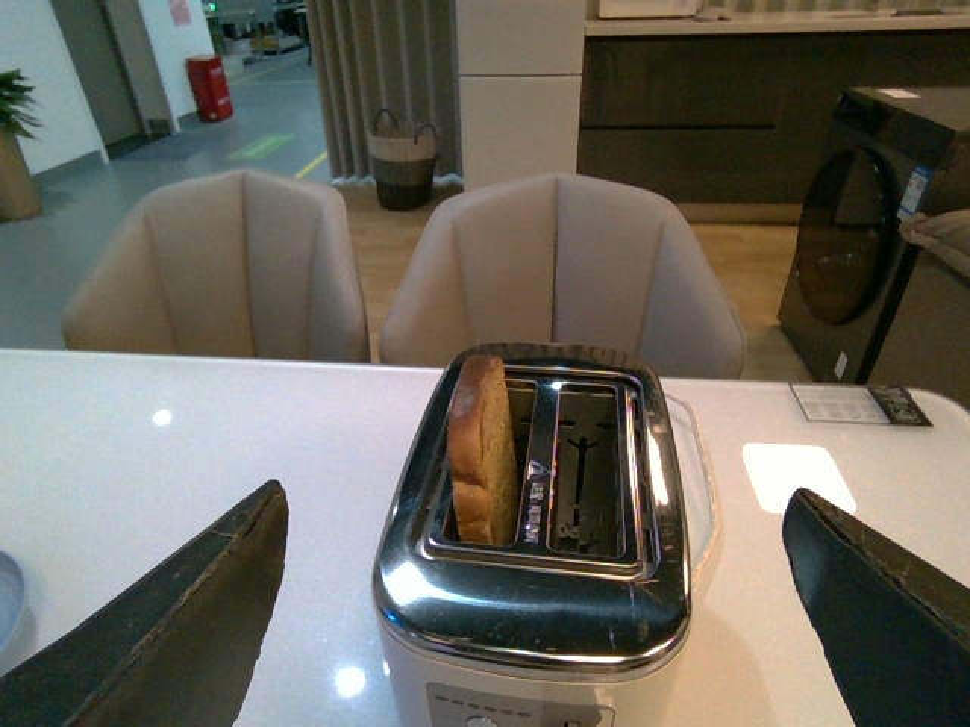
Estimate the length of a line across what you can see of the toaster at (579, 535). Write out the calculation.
Real span: about 15.2 cm
Endpoints: (382, 535), (687, 535)
Apparent span = 687 - 382 = 305 px
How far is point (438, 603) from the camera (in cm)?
26.9
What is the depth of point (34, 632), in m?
0.463
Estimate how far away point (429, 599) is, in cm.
27.1
